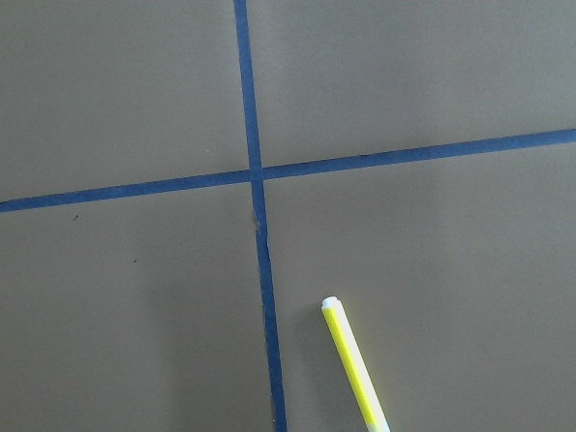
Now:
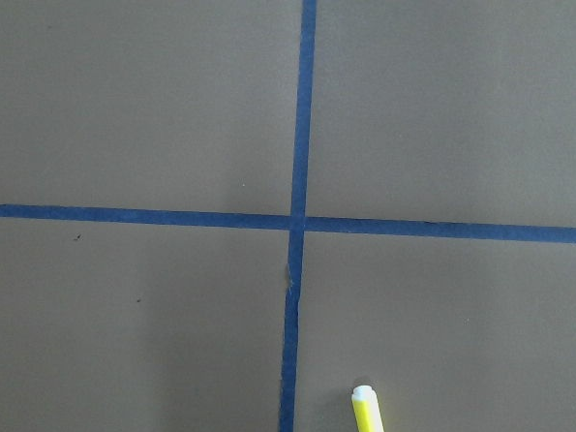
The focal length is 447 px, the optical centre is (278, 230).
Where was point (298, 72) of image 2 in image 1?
[238, 49]
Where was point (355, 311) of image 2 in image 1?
[315, 238]
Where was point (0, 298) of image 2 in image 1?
[18, 279]
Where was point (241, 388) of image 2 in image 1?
[231, 319]
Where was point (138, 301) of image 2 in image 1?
[135, 261]
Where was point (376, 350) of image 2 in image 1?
[336, 267]
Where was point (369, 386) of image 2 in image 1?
[334, 297]
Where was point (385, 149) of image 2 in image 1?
[319, 101]
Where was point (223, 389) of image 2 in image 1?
[216, 322]
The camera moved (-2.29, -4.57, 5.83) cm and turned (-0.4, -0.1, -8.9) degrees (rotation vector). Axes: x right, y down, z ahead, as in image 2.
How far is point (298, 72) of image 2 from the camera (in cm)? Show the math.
Same point in image 1: (238, 49)
Lens distortion: small
With the camera's turn undone = (238, 49) rotated by (0.4, 0.1, 8.9) degrees = (267, 41)
Disparity in x = 267 − 298 = -31 px
Pixels from centre = 267 − 278 = -11 px
Depth = (focal length × move right − pixels from centre × move ahead) / disparity = (447 × (-2.29) − (-11) × 5.83) / (-31) = (-1023.63 − (-64.13)) / (-31) = -959.5 / (-31) = 31.0 cm
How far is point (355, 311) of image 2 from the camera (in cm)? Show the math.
Same point in image 1: (315, 238)
Lens distortion: small
With the camera's turn undone = (315, 238) rotated by (0.4, 0.1, 8.9) degrees = (314, 241)
Disparity in y = 241 − 311 = -70 px
Pixels from centre = 241 − 230 = 11 px
Depth = (focal length × move down − pixels from centre × move ahead) / disparity = (447 × (-4.57) − 11 × 5.83) / (-70) = (-2042.79 − 64.13) / (-70) = -2106.92 / (-70) = 30.1 cm
